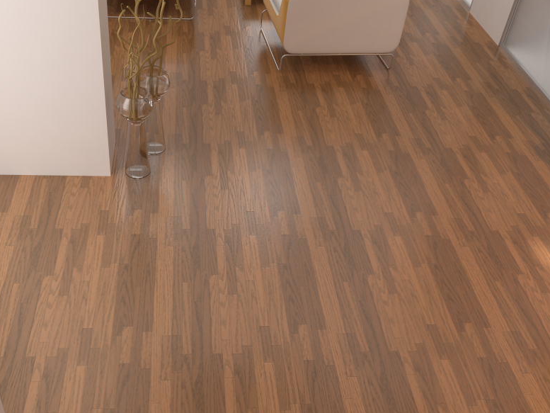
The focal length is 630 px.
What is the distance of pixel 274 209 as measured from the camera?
355cm

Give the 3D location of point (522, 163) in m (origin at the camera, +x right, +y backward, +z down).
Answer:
(1.61, -4.17, -0.28)

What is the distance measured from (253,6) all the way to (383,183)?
2631 millimetres

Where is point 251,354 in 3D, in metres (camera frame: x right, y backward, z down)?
(-0.10, -2.79, 0.65)

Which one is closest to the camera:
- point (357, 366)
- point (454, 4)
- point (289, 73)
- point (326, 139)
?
point (357, 366)

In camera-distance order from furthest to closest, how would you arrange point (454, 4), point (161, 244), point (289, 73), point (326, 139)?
1. point (454, 4)
2. point (289, 73)
3. point (326, 139)
4. point (161, 244)

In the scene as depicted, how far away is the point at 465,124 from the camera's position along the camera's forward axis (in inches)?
176

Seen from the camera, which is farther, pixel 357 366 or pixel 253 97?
pixel 253 97

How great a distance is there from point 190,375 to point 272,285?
65cm

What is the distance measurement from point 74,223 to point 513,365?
7.40 feet

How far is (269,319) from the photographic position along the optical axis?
9.70 feet

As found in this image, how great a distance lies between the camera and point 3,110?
10.7 ft

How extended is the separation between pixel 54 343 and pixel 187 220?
0.99 m

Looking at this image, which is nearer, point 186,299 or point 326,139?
point 186,299

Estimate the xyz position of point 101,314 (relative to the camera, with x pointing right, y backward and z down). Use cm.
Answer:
(-80, -286, 50)

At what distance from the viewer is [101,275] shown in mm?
3038

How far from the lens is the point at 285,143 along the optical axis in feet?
13.3

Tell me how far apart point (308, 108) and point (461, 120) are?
1091 mm

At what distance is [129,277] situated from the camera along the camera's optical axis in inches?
120

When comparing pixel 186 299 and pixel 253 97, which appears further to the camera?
pixel 253 97

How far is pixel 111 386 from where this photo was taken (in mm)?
2593

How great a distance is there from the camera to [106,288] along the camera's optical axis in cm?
298

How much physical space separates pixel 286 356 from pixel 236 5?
381 cm
